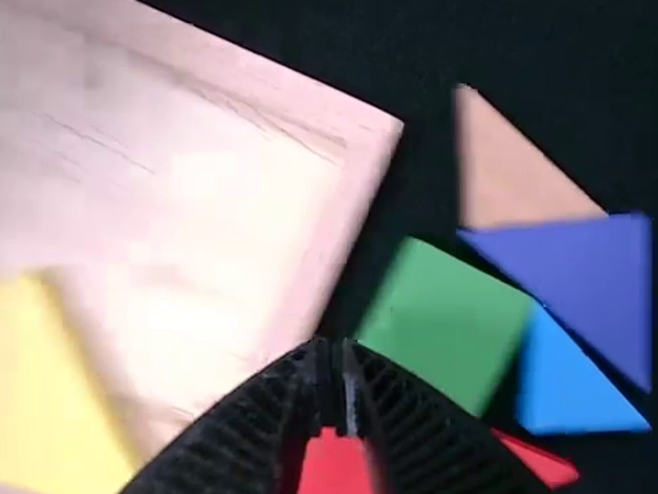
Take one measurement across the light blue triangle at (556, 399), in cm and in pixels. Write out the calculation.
Real size: about 2.5 cm
Endpoints: (525, 428), (595, 364)
Size in the image = sqrt((595 - 525)^2 + (428 - 364)^2) = 95 px
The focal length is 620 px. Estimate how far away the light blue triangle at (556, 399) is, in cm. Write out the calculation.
Depth = focal length * real size / size in the image = 620 * 2.5 / 95 = 16.3 cm
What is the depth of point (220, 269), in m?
0.15
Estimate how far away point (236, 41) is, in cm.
15.0
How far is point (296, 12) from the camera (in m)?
0.15
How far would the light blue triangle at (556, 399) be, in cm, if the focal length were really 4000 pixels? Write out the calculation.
Depth = focal length * real size / size in the image = 4000 * 2.5 / 95 = 105.3 cm
